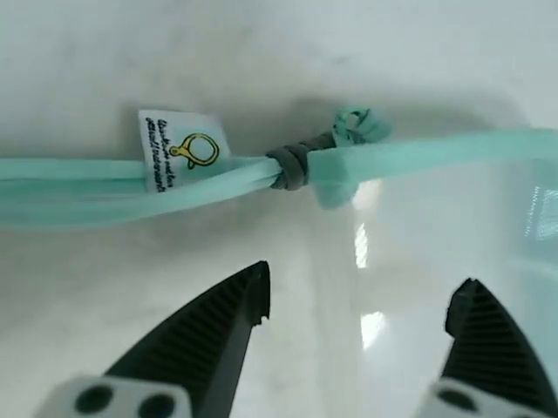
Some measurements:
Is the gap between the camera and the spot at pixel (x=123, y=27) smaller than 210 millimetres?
yes
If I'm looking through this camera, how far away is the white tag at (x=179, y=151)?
about 14.9 centimetres
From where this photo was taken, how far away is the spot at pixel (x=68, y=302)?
about 14.4 centimetres
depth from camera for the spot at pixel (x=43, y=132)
about 13.9 centimetres
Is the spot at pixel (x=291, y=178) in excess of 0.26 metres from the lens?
no
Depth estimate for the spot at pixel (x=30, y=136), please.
about 13.7 centimetres
